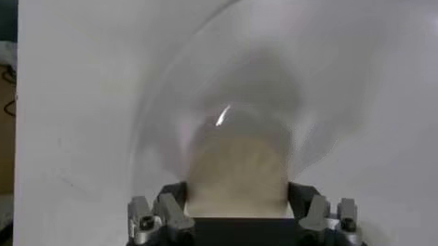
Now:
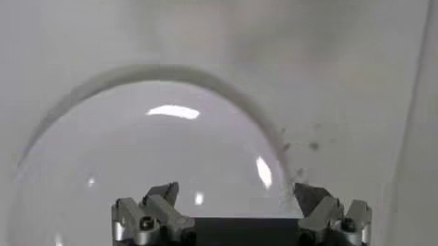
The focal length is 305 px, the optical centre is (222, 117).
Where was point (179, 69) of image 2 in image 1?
out of view
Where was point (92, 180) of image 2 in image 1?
hidden
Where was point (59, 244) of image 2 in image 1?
hidden
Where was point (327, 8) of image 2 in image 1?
out of view
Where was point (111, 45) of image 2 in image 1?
out of view
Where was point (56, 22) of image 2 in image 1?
out of view
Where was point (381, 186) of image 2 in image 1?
out of view
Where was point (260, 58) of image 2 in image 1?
out of view
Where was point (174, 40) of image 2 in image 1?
out of view
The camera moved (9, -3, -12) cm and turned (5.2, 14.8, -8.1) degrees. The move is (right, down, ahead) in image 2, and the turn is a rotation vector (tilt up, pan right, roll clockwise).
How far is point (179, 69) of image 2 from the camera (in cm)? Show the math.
Same point in image 1: out of view, so can't triangulate
Depth by eye ≈ 38.2 cm
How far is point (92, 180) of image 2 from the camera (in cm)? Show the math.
Same point in image 1: hidden, so can't triangulate
Depth by eye ≈ 35.4 cm
